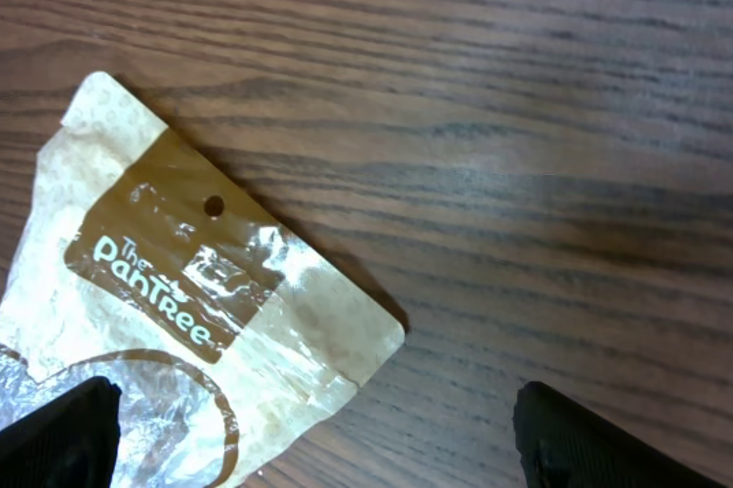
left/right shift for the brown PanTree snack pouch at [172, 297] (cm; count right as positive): -6
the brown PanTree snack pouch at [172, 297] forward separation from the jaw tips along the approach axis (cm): 6
